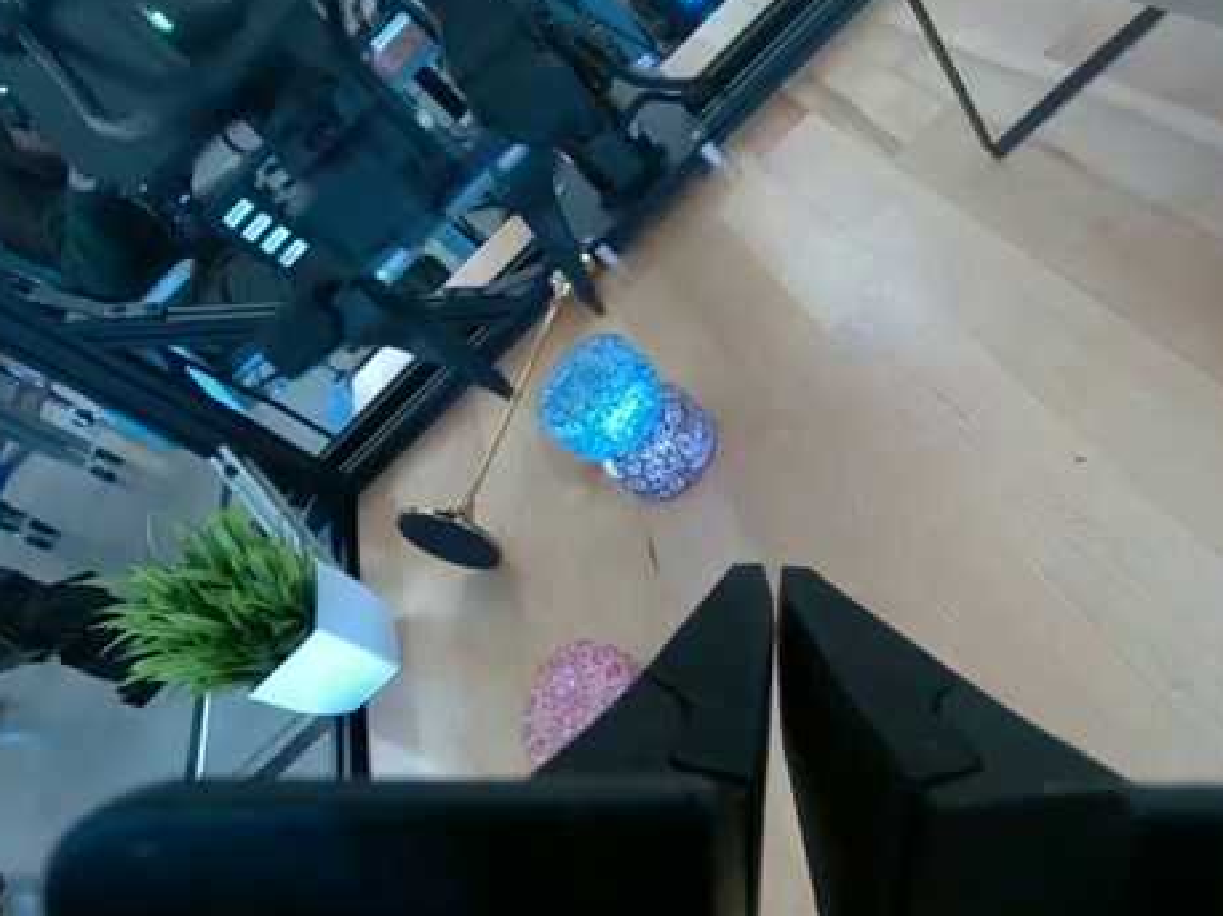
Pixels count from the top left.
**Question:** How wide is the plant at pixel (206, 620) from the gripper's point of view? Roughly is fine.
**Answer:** roughly 11cm

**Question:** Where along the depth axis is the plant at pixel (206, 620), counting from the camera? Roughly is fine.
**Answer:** roughly 48cm

